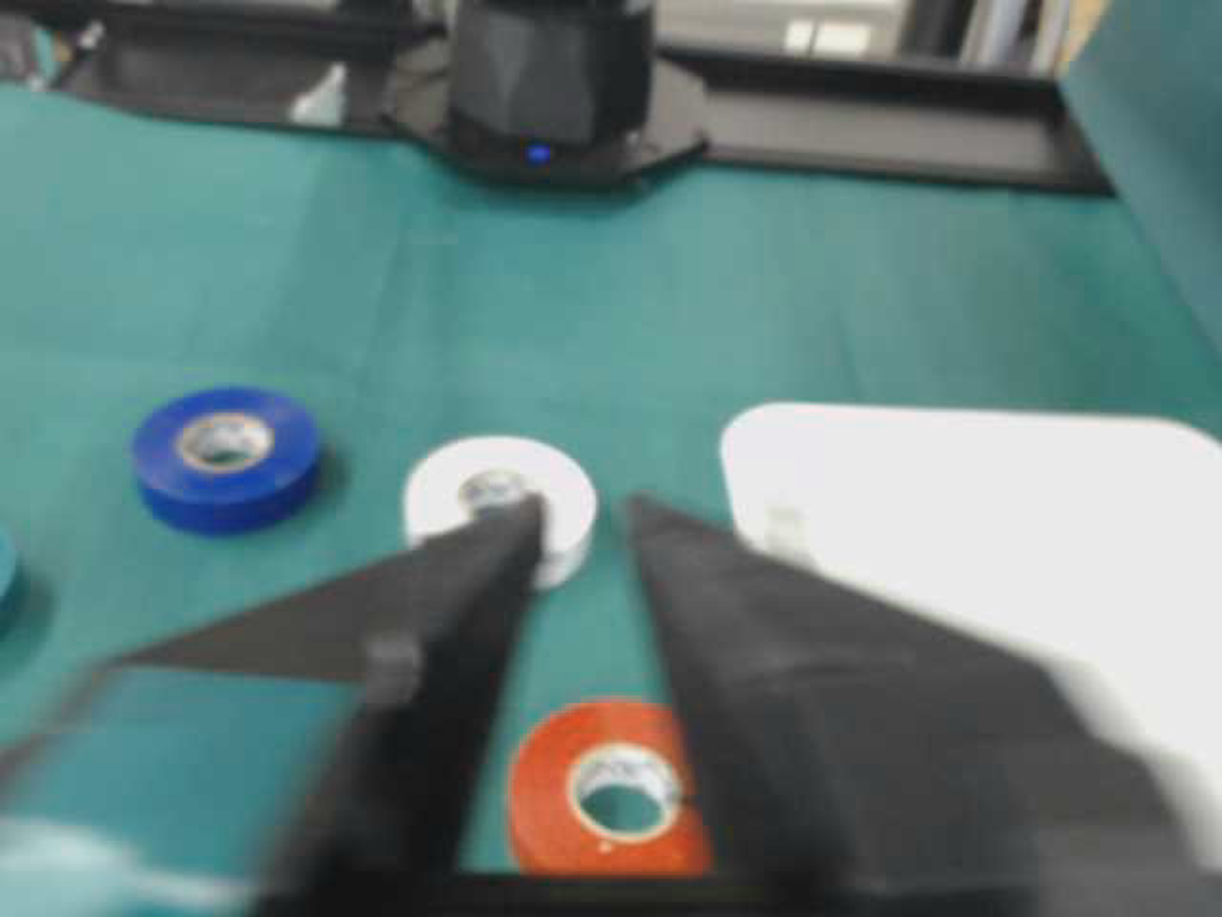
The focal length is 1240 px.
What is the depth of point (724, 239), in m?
0.715
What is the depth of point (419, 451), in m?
0.543
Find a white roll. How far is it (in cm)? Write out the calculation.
Position in the image: (478, 476)
Opposite edges: (411, 473), (592, 533)
Apparent size = sqrt((592 - 411)**2 + (533 - 473)**2) = 191 px
True size ~ 7.7 cm
Depth = focal length * true size / apparent size = 1240 * 7.7 / 191 = 50.0 cm
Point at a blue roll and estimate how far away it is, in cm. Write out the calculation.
Position in the image: (226, 457)
Opposite edges: (139, 478), (319, 442)
Apparent size = sqrt((319 - 139)**2 + (478 - 442)**2) = 184 px
True size ~ 7.1 cm
Depth = focal length * true size / apparent size = 1240 * 7.1 / 184 = 47.8 cm
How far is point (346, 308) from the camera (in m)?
0.622
